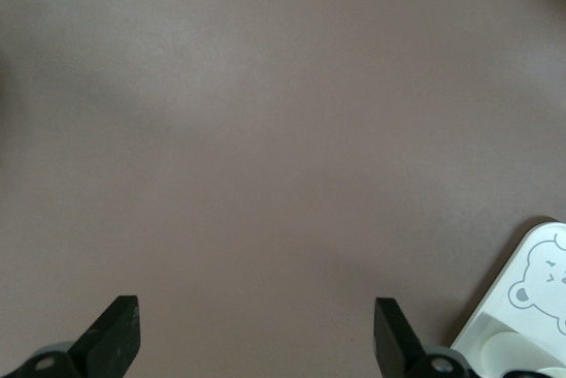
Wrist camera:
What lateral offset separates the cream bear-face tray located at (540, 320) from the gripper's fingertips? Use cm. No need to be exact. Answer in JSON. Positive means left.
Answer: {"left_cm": -29}
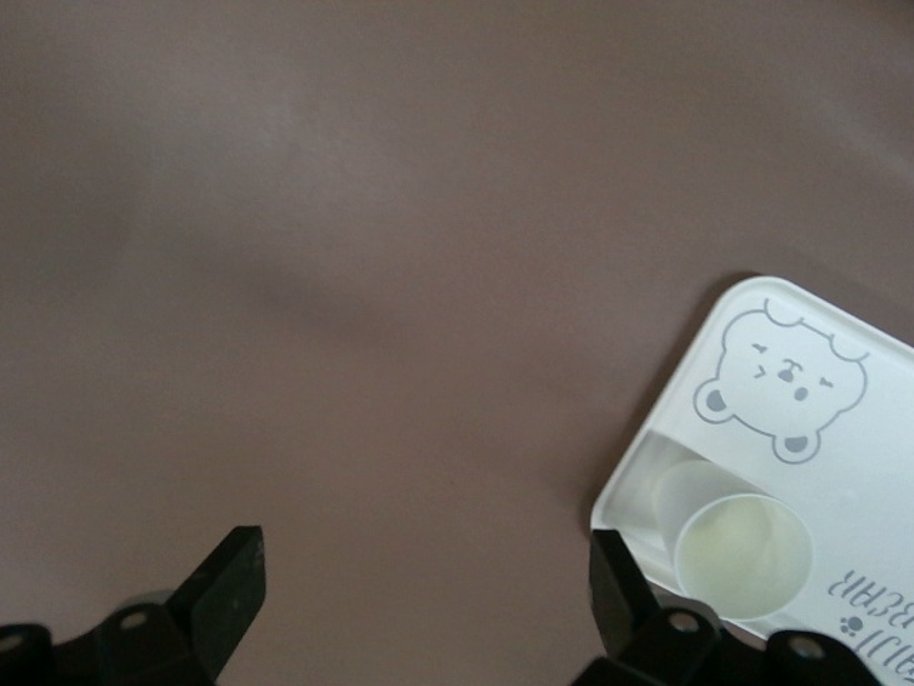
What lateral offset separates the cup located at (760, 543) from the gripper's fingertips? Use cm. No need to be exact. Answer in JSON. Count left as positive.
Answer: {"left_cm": -20}
